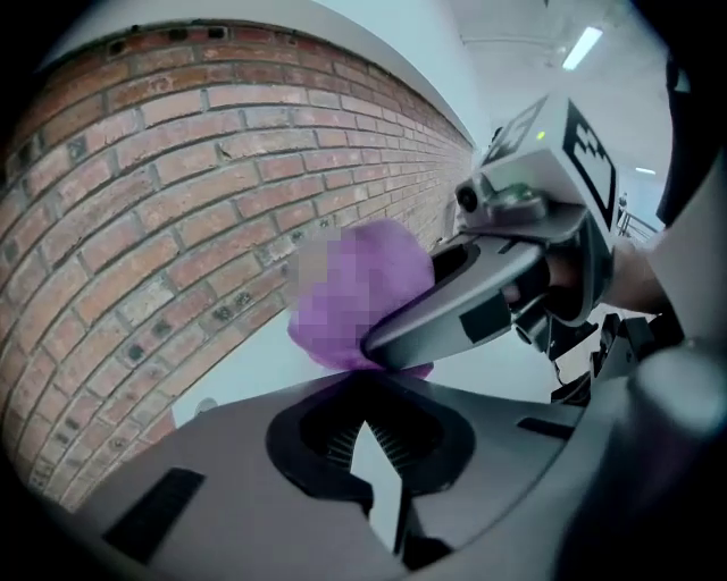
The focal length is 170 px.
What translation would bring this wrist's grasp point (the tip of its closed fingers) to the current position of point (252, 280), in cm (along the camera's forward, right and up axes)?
(23.9, -25.3, 7.2)

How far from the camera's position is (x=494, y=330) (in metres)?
0.080

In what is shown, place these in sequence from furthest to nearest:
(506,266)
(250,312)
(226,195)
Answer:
(250,312)
(226,195)
(506,266)

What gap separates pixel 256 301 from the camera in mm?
368

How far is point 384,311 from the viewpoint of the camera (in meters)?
0.107

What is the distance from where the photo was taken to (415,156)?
78.9 cm

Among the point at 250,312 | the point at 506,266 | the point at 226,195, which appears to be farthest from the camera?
the point at 250,312

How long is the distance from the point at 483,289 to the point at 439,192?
155.8 centimetres

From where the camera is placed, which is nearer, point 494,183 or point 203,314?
point 494,183

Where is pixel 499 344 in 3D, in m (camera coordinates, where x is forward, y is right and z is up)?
(0.295, 0.288, -0.116)

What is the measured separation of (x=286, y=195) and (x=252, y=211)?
0.091 m

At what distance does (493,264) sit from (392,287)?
6.1cm

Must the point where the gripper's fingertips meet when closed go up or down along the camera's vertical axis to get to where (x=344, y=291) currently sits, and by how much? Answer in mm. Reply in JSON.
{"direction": "up", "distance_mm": 52}

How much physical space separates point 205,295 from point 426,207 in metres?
1.282

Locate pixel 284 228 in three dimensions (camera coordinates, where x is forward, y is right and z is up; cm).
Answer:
(37.7, -18.3, 14.4)

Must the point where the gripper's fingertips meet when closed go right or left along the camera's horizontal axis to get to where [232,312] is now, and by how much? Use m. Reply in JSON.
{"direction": "left", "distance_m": 0.293}

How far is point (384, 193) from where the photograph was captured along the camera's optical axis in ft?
2.164

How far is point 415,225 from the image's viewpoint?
39.96 inches

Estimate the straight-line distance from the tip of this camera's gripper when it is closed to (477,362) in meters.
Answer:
0.288

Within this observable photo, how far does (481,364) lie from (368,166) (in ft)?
2.203

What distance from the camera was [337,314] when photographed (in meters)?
0.103

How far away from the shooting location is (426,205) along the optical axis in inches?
43.30

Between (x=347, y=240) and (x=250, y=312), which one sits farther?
(x=250, y=312)

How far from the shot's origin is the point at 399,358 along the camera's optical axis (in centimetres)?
10.0

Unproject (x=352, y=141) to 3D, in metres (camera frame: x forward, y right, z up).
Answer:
(0.445, -0.028, 0.469)

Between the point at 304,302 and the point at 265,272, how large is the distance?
0.329m
